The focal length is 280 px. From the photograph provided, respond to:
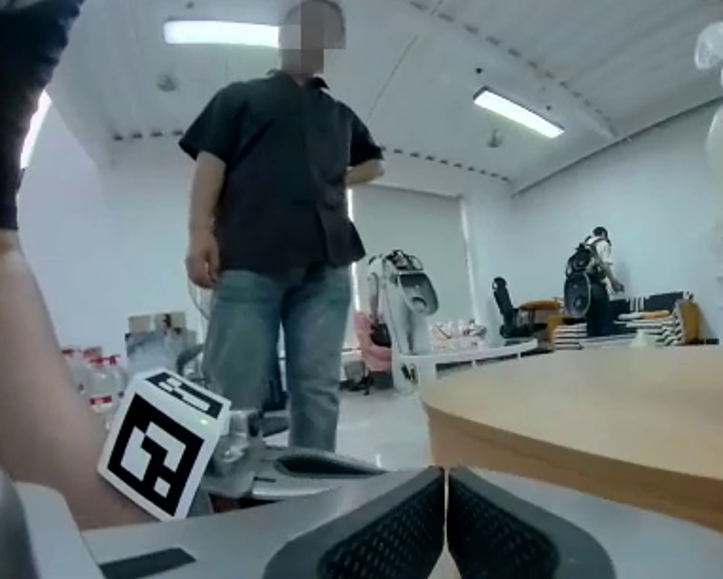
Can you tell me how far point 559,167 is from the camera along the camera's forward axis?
11.020 feet

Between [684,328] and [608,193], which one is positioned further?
[608,193]

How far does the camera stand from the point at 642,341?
4.795 ft

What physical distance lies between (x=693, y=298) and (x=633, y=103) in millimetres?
2411

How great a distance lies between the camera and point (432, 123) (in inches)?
122.70

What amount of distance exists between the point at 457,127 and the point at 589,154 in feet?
6.178

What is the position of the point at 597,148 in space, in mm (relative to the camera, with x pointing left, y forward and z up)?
(-2930, 2739, 2022)

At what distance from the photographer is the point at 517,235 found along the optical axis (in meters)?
4.250

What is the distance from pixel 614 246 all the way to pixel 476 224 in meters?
2.043

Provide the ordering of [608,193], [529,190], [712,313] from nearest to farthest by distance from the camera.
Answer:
[712,313]
[608,193]
[529,190]

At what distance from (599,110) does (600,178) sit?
3.090 ft

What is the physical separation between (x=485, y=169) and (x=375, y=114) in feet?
6.622

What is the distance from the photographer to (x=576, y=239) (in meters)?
3.232

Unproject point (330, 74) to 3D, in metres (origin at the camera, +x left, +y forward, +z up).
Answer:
(0.396, 2.436, 1.978)

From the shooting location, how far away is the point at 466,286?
157.34 inches

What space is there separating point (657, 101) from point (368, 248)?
4.027 metres

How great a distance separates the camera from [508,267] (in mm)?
4117

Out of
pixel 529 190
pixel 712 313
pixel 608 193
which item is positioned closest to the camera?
pixel 712 313

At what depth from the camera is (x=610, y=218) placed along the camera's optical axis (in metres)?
2.715

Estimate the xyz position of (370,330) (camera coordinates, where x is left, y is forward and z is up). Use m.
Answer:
(-0.083, 3.094, -0.438)

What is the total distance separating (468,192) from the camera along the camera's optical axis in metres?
4.106

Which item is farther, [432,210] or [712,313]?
[432,210]
